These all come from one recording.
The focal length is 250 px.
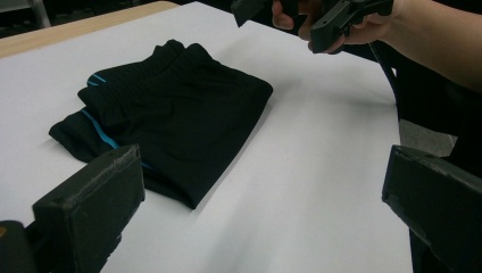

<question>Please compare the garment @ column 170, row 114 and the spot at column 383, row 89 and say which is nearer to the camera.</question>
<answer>the garment @ column 170, row 114</answer>
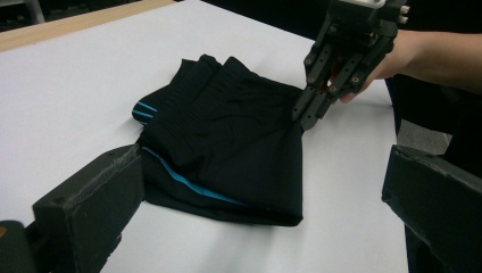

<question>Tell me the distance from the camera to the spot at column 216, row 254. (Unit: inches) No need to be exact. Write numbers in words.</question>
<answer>seven inches</answer>
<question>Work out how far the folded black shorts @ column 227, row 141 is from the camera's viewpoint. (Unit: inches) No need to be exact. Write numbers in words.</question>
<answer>ten inches</answer>
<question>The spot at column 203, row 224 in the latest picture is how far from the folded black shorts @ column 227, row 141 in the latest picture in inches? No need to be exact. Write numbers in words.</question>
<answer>three inches</answer>
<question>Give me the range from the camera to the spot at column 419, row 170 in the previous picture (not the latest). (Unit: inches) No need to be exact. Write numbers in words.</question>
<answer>three inches</answer>
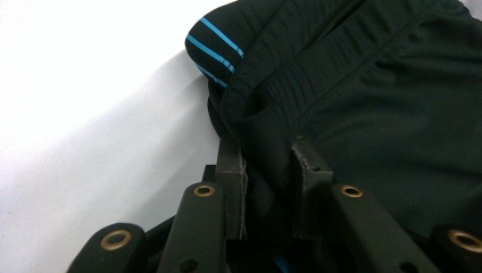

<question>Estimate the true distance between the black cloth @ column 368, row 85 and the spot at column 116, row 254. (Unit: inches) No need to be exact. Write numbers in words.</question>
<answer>five inches</answer>
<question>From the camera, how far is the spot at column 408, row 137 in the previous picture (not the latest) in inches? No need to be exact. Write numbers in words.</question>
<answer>fifty-two inches</answer>
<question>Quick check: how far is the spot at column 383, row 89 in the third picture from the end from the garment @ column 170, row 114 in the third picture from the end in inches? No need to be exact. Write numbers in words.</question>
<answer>fifteen inches</answer>
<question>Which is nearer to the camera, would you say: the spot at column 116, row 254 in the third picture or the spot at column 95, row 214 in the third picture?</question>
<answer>the spot at column 116, row 254 in the third picture</answer>
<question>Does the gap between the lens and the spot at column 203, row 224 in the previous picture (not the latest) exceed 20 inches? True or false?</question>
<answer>false</answer>
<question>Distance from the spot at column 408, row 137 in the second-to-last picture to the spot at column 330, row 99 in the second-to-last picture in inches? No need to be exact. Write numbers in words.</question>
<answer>fifty-three inches</answer>
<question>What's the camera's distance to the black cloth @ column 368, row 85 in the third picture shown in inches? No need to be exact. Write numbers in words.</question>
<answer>five inches</answer>
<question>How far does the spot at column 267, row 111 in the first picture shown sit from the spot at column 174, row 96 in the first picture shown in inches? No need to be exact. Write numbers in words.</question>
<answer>five inches</answer>
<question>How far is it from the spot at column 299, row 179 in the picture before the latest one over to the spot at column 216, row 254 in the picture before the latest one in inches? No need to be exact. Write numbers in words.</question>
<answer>four inches</answer>
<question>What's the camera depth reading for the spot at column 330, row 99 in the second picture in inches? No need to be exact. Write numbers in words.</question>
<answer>ten inches</answer>
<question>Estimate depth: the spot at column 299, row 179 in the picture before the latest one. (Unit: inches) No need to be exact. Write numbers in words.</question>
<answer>nine inches</answer>
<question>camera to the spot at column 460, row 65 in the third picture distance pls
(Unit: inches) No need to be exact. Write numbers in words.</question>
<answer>five inches</answer>
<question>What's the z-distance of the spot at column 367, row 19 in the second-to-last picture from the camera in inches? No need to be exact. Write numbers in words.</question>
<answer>nine inches</answer>
